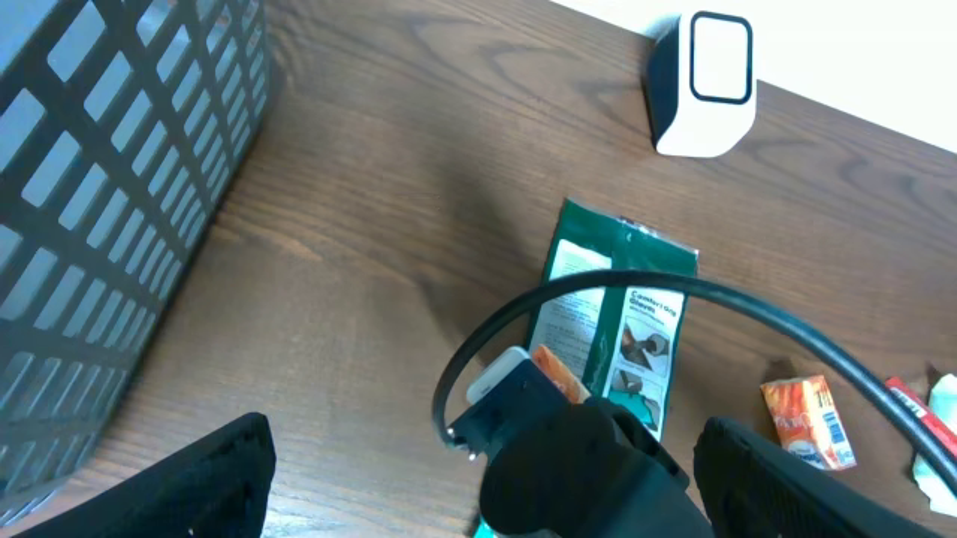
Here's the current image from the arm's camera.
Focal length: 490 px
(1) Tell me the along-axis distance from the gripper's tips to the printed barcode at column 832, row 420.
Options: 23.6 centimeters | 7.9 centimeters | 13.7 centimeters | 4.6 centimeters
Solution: 23.6 centimeters
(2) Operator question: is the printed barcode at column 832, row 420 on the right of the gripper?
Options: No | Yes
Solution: Yes
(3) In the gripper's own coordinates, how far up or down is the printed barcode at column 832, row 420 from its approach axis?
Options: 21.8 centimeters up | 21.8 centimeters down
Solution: 21.8 centimeters down
